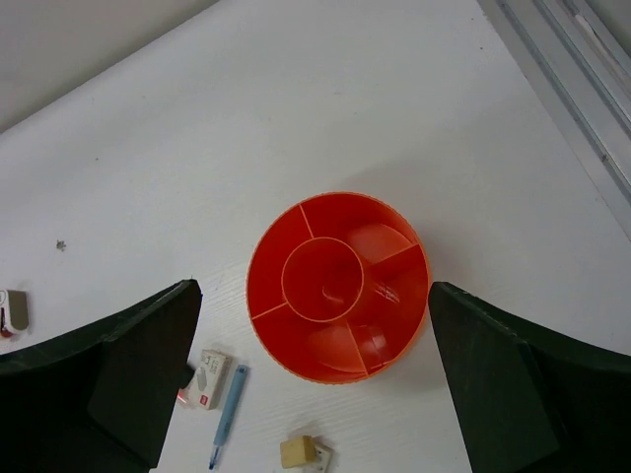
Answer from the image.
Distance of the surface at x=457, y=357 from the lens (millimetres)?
Approximately 118 mm.
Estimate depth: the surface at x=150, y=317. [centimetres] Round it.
That's 11 cm.
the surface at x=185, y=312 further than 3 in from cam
Yes.
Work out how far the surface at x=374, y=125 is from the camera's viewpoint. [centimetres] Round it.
About 43 cm.
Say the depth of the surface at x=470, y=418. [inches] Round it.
It's about 4 in away.
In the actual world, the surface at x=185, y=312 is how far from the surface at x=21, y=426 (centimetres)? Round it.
About 8 cm apart.
